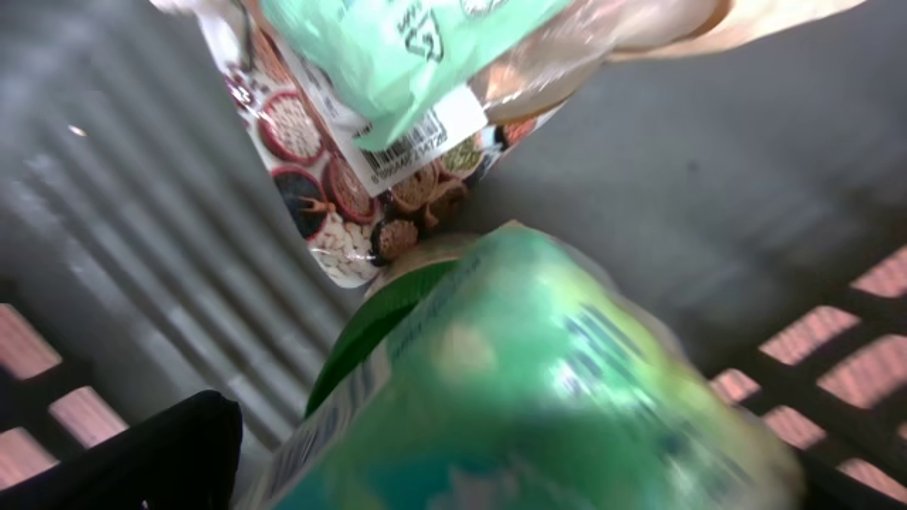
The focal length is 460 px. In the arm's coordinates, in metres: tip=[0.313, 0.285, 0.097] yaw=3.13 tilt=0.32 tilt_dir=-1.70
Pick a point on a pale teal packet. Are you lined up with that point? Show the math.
Pale teal packet: at (398, 50)
Spot straight below the gripper: (444, 321)
Error right in the picture ≈ -0.012 m
Error up in the picture ≈ 0.076 m
Picture right, in the arm's axes = (cos(yaw), sin(yaw)) = (cos(3.13), sin(3.13)) = (-1.000, 0.012)
Picture up, in the arm's axes = (-sin(yaw), cos(yaw)) = (-0.012, -1.000)
Move = error right × picture right + error up × picture up = -0.012 × (-1.000, 0.012) + 0.076 × (-0.012, -1.000) = (0.011, -0.076) m
Goal = tip + move = (0.313, 0.285) + (0.011, -0.076) = (0.324, 0.209) m
Distance to move = √(0.011² + (-0.076)²) = 0.077 m
Lined up (within 0.02 m)? 0.077 ≥ 0.02, so no
